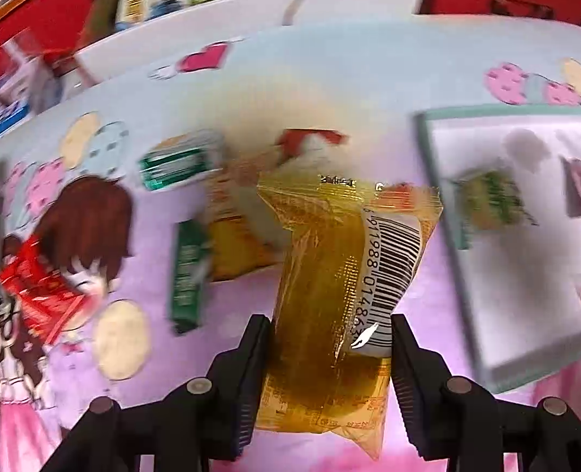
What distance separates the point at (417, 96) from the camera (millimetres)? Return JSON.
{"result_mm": 275}
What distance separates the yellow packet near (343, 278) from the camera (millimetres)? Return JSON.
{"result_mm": 96}
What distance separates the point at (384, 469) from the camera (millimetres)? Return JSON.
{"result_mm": 202}
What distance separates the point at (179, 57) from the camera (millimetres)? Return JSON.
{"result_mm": 307}
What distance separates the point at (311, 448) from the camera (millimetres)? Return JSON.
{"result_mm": 212}
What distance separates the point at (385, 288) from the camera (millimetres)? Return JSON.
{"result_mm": 94}
